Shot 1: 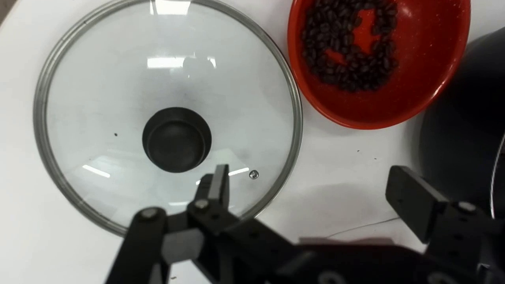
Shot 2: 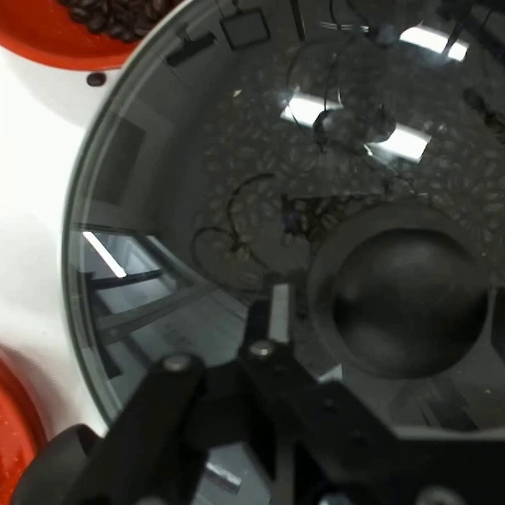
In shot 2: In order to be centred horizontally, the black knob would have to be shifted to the left.
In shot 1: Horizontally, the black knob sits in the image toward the left.
